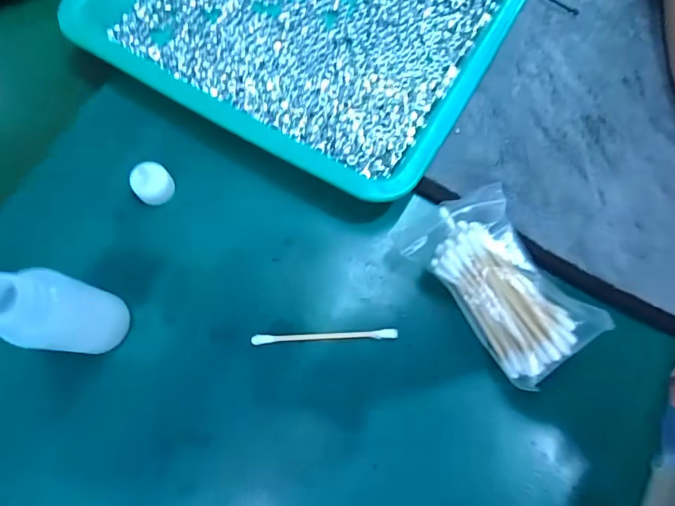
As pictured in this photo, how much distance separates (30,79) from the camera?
0.268 meters

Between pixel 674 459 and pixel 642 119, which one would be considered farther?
pixel 674 459

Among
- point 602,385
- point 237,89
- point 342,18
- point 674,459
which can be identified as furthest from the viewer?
point 674,459

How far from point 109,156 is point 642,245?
0.969 feet

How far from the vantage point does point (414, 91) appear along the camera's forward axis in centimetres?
23.5

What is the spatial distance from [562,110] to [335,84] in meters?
0.135

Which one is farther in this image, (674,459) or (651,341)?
(674,459)

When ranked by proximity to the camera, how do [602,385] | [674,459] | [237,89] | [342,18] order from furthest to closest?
[674,459] → [342,18] → [237,89] → [602,385]

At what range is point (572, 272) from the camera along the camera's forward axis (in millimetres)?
221

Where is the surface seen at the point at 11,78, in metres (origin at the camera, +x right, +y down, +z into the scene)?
(-0.212, -0.114, 0.268)

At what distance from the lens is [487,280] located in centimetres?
19.7

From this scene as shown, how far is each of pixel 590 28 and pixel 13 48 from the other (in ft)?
1.226

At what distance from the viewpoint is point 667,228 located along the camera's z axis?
233 millimetres

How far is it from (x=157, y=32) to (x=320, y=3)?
0.099 m

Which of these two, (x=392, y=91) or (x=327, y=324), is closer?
(x=327, y=324)

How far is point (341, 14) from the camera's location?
25.5 centimetres

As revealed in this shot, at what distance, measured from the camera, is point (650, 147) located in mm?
244

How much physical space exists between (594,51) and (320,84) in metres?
0.173

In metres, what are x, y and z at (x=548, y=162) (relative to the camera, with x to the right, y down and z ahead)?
(0.119, -0.051, 0.239)

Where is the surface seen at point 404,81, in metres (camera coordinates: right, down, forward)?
(0.038, -0.097, 0.238)

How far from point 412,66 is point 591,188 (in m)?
0.122

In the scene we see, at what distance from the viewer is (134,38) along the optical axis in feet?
0.805

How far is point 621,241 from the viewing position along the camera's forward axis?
228mm
